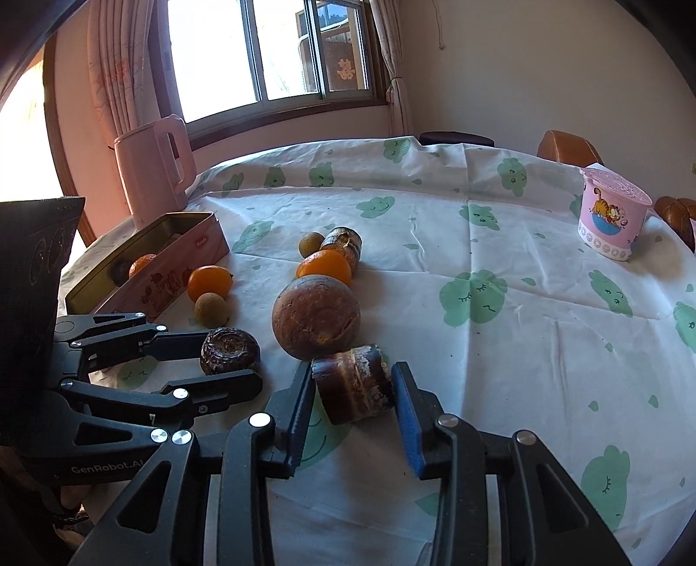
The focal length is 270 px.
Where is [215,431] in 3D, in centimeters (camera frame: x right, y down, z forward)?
(-7.6, 7.4, 12.3)

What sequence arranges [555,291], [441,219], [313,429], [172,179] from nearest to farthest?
[313,429] → [555,291] → [441,219] → [172,179]

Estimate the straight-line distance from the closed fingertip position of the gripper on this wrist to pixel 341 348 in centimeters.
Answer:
1.4

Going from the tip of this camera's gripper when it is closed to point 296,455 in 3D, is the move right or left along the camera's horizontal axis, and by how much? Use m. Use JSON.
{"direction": "left", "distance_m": 0.018}

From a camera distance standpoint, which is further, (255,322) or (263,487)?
(255,322)

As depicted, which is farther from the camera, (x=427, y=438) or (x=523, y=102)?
(x=523, y=102)

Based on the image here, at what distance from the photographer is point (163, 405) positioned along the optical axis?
0.084 meters

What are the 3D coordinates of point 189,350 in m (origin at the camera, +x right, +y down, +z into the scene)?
(-0.103, 0.032, 0.146)

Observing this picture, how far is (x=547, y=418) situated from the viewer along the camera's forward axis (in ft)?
0.341

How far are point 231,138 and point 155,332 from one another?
4.535ft

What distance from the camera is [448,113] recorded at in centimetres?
184.5

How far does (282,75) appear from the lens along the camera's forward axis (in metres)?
1.208

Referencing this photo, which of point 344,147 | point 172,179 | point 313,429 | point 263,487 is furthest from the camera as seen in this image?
point 172,179

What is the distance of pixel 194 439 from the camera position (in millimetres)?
64

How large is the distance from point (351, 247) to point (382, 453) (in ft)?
0.475

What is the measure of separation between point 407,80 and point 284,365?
8.904 ft

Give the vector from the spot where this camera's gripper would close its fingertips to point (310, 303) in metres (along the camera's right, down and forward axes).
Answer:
(-0.021, -0.035, 0.003)

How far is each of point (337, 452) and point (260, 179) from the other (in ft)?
1.502

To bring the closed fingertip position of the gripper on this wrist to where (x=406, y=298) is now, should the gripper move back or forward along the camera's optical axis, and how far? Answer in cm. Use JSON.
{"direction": "forward", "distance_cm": 5.5}

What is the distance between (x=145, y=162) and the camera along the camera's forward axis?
351 mm

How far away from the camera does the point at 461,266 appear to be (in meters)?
0.202

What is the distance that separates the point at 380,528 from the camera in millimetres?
82

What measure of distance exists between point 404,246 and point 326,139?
5.645 feet

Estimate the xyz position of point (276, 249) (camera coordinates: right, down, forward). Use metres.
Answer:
(-0.075, -0.051, 0.261)

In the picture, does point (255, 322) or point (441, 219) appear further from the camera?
point (441, 219)

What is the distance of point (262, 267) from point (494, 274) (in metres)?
0.203

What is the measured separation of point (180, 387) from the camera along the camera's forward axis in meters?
0.101
